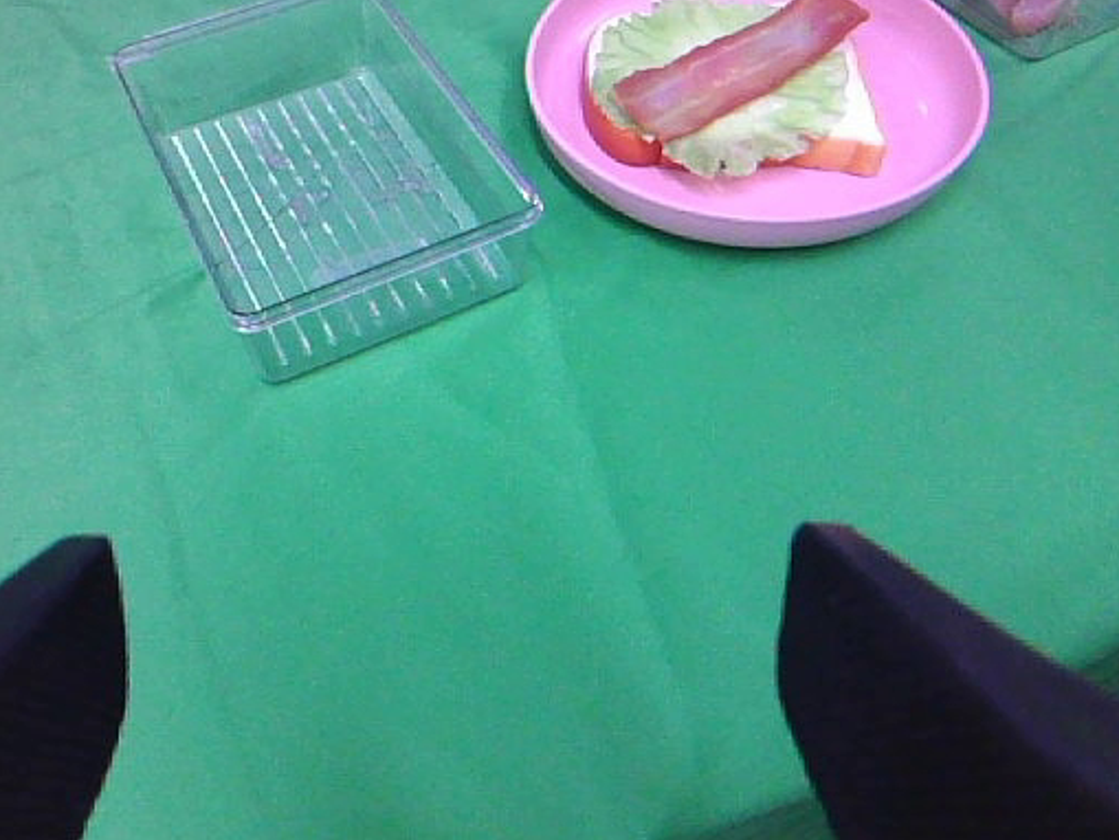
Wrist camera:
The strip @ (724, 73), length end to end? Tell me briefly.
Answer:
around 12.4cm
